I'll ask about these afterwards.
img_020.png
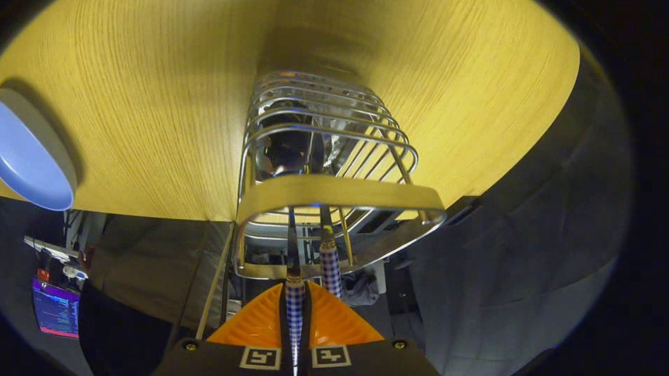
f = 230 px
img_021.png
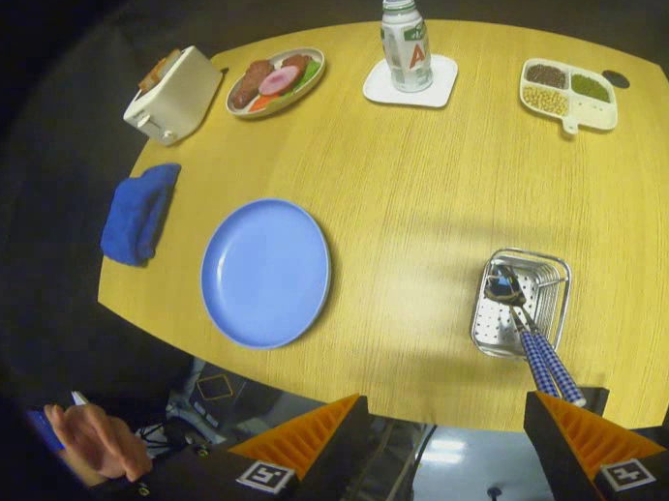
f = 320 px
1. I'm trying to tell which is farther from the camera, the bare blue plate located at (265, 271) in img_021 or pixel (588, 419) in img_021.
The bare blue plate located at (265, 271) in img_021.
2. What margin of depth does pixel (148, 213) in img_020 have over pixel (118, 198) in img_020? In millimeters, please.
43 mm.
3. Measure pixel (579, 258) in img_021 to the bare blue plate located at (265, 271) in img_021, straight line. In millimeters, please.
394 mm.
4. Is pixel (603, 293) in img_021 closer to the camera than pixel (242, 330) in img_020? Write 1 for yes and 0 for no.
0
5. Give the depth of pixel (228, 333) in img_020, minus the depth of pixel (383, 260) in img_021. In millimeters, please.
-301 mm.
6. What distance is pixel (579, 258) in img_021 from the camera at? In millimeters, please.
285 mm.
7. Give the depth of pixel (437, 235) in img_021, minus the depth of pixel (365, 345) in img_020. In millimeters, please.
291 mm.
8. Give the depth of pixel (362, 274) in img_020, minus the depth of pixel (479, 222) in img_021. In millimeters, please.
564 mm.
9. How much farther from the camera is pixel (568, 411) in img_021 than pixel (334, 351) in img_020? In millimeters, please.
26 mm.
